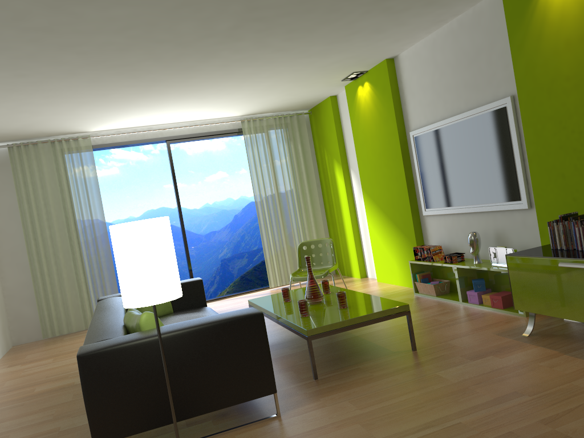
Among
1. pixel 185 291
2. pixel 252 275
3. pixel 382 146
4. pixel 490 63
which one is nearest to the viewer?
pixel 490 63

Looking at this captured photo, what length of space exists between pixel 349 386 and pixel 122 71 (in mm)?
3323

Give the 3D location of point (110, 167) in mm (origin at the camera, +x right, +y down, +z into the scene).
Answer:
(-4598, -1311, 12842)

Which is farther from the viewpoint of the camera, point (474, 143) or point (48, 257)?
point (48, 257)

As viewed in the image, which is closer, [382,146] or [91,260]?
[382,146]

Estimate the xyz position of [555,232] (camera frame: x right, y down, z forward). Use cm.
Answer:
(184, 10, 353)

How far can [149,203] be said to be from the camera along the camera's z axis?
13174 millimetres

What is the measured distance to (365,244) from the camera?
23.4 feet

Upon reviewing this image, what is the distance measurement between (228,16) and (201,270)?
10429 millimetres

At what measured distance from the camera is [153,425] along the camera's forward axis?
2.69 meters

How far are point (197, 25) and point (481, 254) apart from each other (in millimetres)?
3271

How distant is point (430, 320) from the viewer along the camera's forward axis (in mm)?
4411

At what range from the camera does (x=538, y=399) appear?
102 inches

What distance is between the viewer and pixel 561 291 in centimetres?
324

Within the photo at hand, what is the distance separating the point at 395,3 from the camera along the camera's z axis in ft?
13.2

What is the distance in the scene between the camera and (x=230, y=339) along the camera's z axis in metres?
2.82

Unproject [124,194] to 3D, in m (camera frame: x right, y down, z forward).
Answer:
(-4.29, -0.64, 12.95)

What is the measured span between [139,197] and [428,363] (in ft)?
36.0

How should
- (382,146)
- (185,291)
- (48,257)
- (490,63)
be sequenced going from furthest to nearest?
(48,257)
(382,146)
(185,291)
(490,63)

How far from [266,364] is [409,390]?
2.84ft

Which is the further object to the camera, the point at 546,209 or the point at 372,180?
the point at 372,180

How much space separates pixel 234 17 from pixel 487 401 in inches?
120

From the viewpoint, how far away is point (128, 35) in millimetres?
3727
